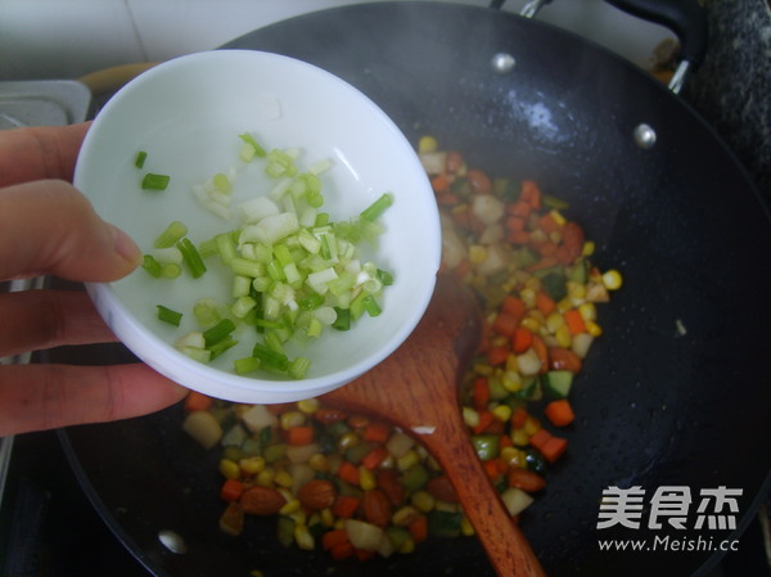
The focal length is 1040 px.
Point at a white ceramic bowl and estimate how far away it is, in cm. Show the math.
Position in the image: (211, 145)
Opposite edges: (108, 102), (419, 318)
Apparent size = √((419 - 108)² + (318 - 102)²) = 379 px
True size ≈ 11.3 cm
Depth = focal length · true size / apparent size = 1040 · 11.3 / 379 = 31.0 cm
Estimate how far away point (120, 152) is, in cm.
29.8
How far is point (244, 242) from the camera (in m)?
0.308
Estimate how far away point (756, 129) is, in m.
0.402
